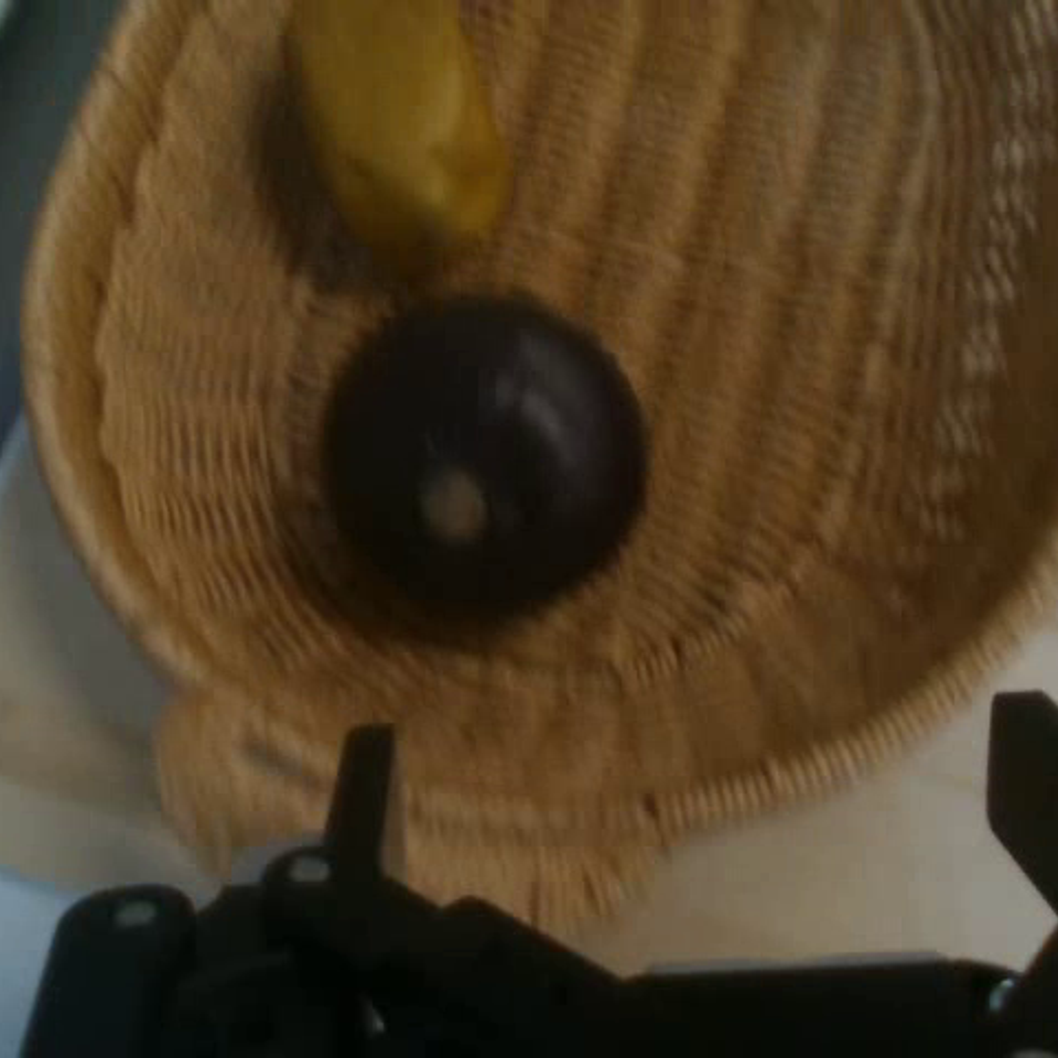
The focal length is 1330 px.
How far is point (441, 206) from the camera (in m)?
0.359
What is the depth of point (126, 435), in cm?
35.1
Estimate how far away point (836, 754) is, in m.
0.274
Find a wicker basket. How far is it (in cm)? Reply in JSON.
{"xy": [920, 435], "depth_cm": 33.4}
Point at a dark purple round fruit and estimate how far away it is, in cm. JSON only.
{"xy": [483, 428], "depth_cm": 30.2}
